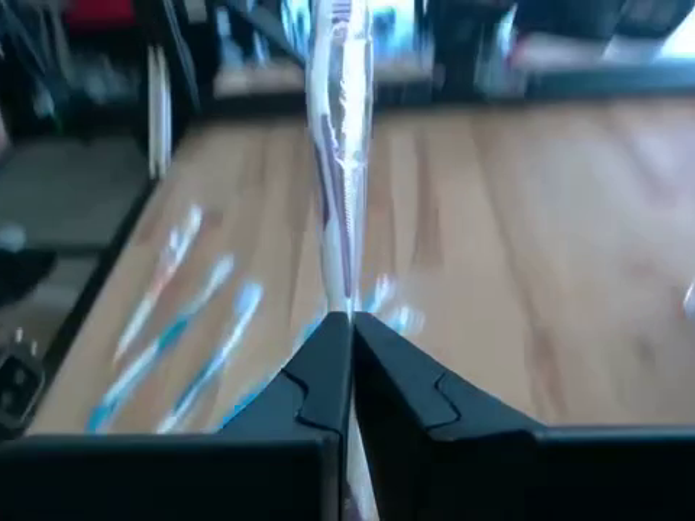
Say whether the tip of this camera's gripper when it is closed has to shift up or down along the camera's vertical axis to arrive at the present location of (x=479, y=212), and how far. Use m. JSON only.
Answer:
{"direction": "up", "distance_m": 0.064}

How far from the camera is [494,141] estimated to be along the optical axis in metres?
0.549

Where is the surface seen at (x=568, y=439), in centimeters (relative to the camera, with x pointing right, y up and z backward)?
(1.7, -1.3, -3.7)

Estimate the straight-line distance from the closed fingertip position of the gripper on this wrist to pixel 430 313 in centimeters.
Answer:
27.8

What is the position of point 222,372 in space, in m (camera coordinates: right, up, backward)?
(-0.095, -0.084, -0.349)

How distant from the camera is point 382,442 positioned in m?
0.079

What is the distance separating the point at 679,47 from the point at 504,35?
25.7cm

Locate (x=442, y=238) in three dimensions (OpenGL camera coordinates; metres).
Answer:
(0.086, 0.021, -0.441)

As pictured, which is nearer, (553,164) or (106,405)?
(106,405)

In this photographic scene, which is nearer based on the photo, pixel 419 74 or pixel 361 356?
pixel 361 356

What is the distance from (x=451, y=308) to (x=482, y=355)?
4.6 centimetres

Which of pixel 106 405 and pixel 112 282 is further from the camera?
pixel 112 282

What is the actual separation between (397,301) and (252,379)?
131 millimetres

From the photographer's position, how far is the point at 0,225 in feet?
1.666

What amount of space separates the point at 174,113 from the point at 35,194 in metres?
0.199

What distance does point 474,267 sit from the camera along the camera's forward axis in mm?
413

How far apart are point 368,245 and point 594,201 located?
219 millimetres

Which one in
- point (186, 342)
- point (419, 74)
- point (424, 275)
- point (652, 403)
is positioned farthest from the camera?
point (419, 74)

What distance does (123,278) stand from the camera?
429mm

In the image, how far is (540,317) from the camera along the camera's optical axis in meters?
0.370

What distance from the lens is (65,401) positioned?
1.113 ft

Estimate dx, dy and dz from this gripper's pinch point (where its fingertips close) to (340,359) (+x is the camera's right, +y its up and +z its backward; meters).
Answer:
(-0.004, 0.001, 0.031)

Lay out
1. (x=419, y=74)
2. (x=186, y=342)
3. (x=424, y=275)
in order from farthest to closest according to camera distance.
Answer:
(x=419, y=74)
(x=424, y=275)
(x=186, y=342)

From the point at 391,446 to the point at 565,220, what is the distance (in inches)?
16.69

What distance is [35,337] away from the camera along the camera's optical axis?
0.384 metres

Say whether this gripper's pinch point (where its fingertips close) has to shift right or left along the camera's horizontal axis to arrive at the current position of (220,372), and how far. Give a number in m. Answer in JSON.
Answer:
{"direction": "left", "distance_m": 0.098}

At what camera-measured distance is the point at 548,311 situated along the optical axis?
0.374 metres
